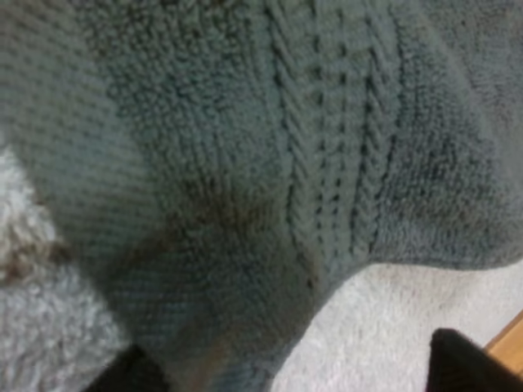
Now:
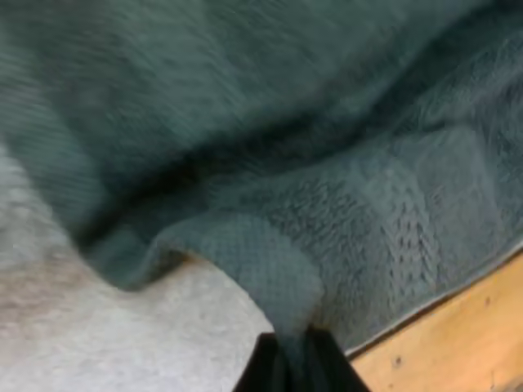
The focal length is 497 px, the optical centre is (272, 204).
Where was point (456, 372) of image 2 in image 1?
out of view
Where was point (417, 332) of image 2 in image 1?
out of view
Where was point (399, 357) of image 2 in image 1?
out of view
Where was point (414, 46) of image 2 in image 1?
out of view
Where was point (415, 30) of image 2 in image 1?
out of view
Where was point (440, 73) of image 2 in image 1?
out of view
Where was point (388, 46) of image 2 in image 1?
out of view
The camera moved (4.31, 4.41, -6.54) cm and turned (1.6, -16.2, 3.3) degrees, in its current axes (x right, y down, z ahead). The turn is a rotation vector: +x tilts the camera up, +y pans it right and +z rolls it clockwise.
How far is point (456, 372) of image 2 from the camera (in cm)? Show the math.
Same point in image 1: out of view, so can't triangulate
Estimated depth ~ 29.9 cm
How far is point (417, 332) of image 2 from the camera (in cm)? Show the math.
Same point in image 1: out of view, so can't triangulate
Estimated depth ~ 26.9 cm
